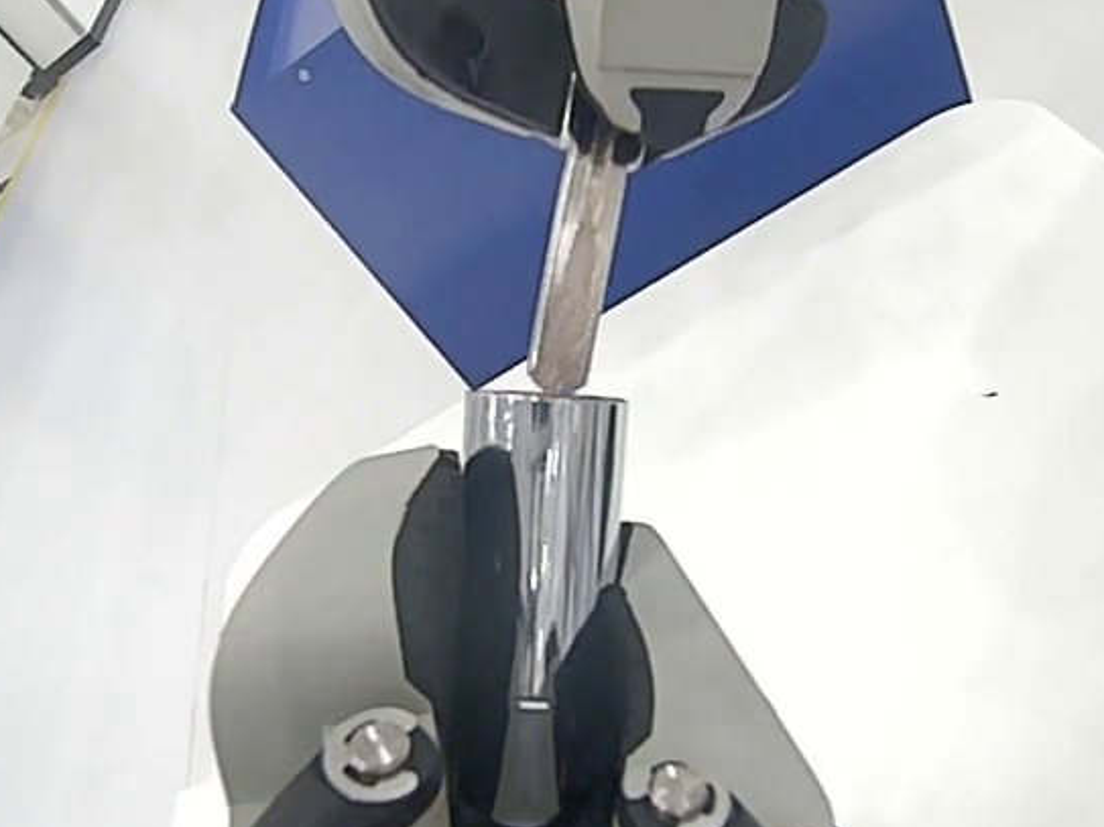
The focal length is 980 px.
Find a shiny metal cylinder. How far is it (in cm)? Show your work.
Pixel: (560, 443)
Endpoints: (527, 826), (545, 396)
Size in the image = √((545 − 527)² + (826 − 396)²) = 430 px
Actual size ≈ 4.9 cm
Distance = focal length × actual size / size in the image = 980 × 4.9 / 430 = 11.2 cm
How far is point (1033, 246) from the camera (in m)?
0.481
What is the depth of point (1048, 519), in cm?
39.9
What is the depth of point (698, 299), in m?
0.601
